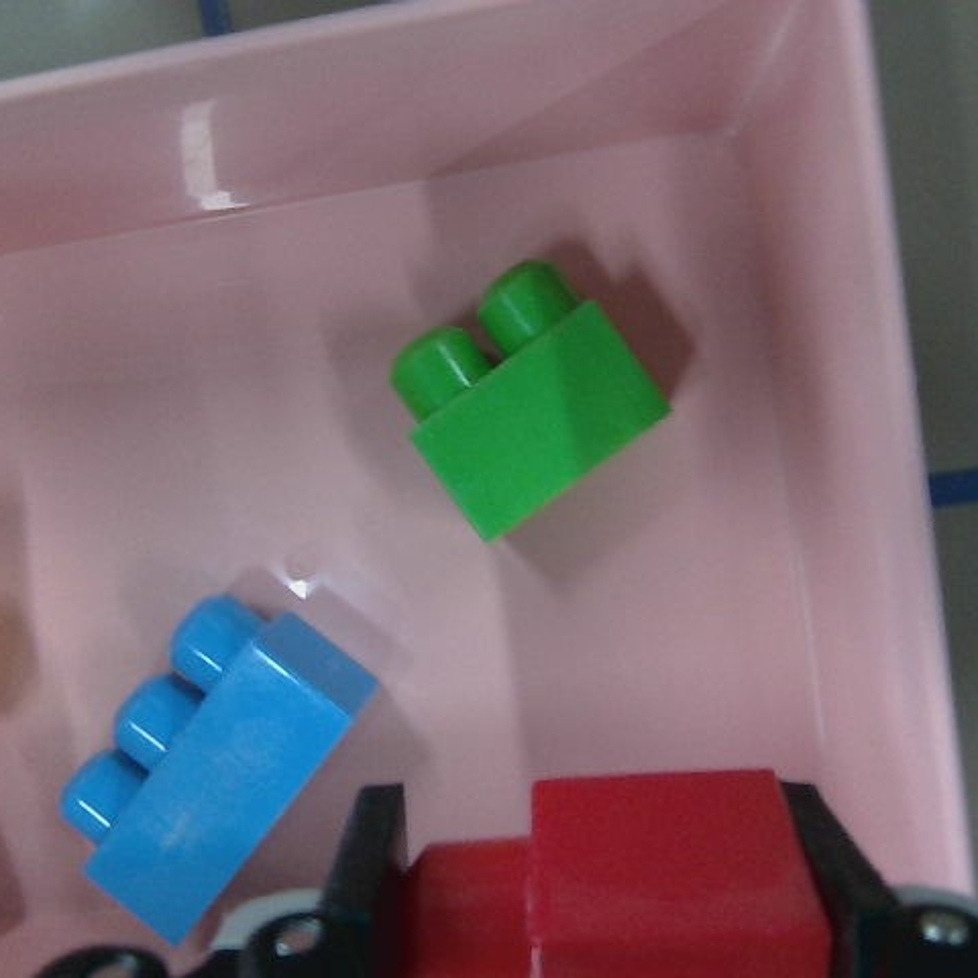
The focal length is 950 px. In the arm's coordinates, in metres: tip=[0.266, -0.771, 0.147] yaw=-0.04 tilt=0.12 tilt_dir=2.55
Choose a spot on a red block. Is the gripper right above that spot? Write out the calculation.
Red block: at (653, 868)
Where the gripper would land: (585, 830)
Gap right in the image ≈ 0.011 m
Gap up in the image ≈ 0.008 m (measured parallel to the ground, though from here the point appears below the landing spot)
Image right, in the arm's axes = (cos(yaw), sin(yaw)) = (cos(-0.04), sin(-0.04)) = (0.999, -0.040)
Image up, in the arm's axes = (-sin(yaw), cos(yaw)) = (0.040, 0.999)
Move = gap right × image right + gap up × image up = 0.011 × (0.999, -0.040) + 0.008 × (0.040, 0.999) = (0.011, 0.008) m
New position = tip + move = (0.266, -0.771) + (0.011, 0.008) = (0.277, -0.763) m
Length of the move = √(0.011² + 0.008²) = 0.014 m
Lined up (within 0.02 m)? 0.014 < 0.02, so yes
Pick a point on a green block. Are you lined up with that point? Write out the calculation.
Green block: at (534, 418)
Where the gripper would land: (585, 830)
Gap right in the image ≈ -0.016 m
Gap up in the image ≈ 0.072 m
Image right, in the arm's axes = (cos(yaw), sin(yaw)) = (cos(-0.04), sin(-0.04)) = (0.999, -0.040)
Image up, in the arm's axes = (-sin(yaw), cos(yaw)) = (0.040, 0.999)
Move = gap right × image right + gap up × image up = -0.016 × (0.999, -0.040) + 0.072 × (0.040, 0.999) = (-0.013, 0.073) m
New position = tip + move = (0.266, -0.771) + (-0.013, 0.073) = (0.253, -0.698) m
Length of the move = √((-0.013)² + 0.073²) = 0.074 m
Lined up (within 0.02 m)? 0.074 ≥ 0.02, so no
